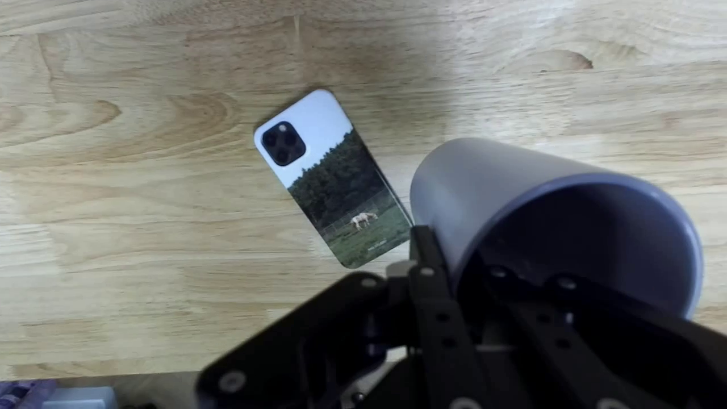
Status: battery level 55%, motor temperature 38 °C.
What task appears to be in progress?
Moving a grey cup-like object
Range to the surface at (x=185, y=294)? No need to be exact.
0.40 m.
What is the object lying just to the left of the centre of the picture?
A phone or phone case
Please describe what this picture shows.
A black gripper holds a grey cup-like object above a light wooden surface, on which lies a phone or phone case decorated with a white animal in a green field.
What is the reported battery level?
The reported battery level is 55%.
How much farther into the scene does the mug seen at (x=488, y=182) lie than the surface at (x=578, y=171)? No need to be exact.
0.02 m.
